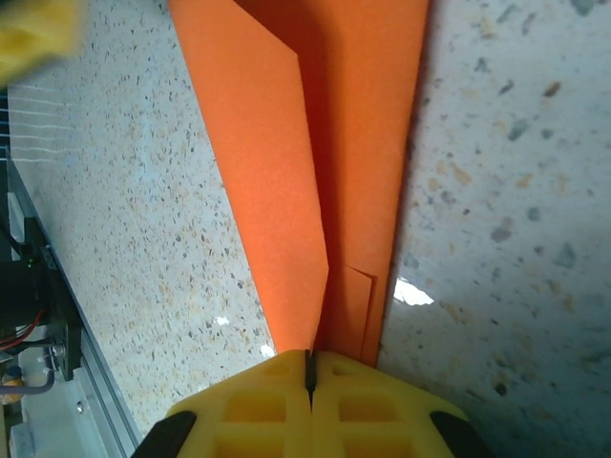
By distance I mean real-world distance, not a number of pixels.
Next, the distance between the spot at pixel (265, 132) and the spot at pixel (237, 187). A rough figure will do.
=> roughly 0.02 metres
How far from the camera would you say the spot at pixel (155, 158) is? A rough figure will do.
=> roughly 0.16 metres
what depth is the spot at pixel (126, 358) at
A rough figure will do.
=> roughly 0.22 metres
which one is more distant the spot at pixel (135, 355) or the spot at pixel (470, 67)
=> the spot at pixel (135, 355)
